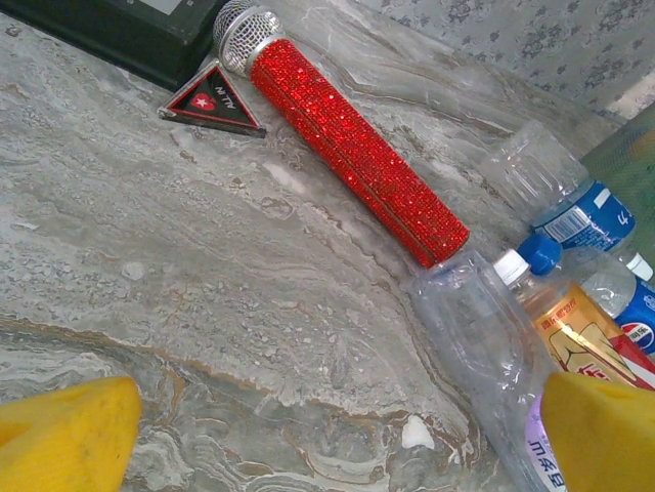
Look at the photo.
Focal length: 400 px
Question: is the red glittery microphone seen at (256,50) left of the gripper?
Answer: Yes.

Question: To be centred horizontally in the shot, must the triangle tag seen at (208,101) move to the right or to the left?
Answer: Right.

Question: If the gripper were moved 9.7 centimeters forward, would its fingertips pass beyond the triangle tag seen at (208,101)?
Answer: No.

Question: If the gripper has to get away from the triangle tag seen at (208,101), which way should it move vertically in the image, down or up?
Answer: Down.

Question: If the gripper were moved 16 centimeters forward, would its fingertips stop short of the red glittery microphone seen at (256,50)?
Answer: Yes.

